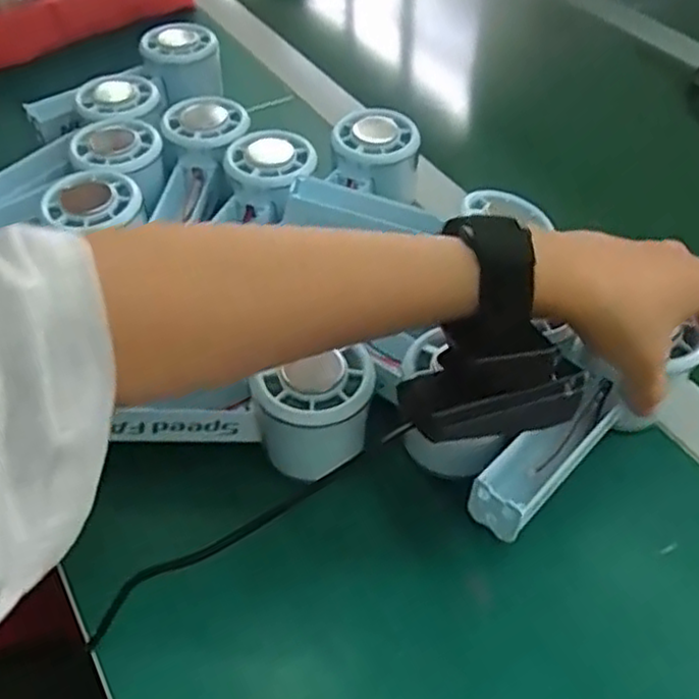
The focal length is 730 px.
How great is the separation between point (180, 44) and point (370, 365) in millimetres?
347

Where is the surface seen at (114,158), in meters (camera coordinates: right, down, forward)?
(-0.144, -0.117, 0.446)

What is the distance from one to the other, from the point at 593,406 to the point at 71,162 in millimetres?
339

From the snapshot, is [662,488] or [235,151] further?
[235,151]

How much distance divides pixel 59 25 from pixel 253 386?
0.48 m

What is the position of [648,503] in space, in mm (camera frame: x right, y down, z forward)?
(146, 76, 355)

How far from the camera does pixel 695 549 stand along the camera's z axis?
344 mm

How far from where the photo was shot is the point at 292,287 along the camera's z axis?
0.25 meters

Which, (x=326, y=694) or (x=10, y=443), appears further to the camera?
(x=326, y=694)

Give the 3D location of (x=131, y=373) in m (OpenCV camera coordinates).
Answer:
(-0.077, 0.008, 0.258)

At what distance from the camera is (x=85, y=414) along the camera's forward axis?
9.69 inches

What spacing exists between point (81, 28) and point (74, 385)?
55.0cm

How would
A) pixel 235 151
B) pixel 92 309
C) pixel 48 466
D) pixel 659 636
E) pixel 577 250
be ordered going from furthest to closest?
pixel 235 151
pixel 659 636
pixel 577 250
pixel 48 466
pixel 92 309

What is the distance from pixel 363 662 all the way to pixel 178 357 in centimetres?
15.3

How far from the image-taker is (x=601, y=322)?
0.967 ft

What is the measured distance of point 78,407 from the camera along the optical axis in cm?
24.4

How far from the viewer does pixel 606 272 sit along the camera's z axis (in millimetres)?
290

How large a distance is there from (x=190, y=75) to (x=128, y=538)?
36.1cm

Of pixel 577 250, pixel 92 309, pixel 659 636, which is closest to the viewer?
pixel 92 309

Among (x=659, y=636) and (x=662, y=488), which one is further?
(x=662, y=488)

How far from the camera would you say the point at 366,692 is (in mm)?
300

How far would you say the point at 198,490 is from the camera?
360 millimetres

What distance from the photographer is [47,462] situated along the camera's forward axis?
0.25 m
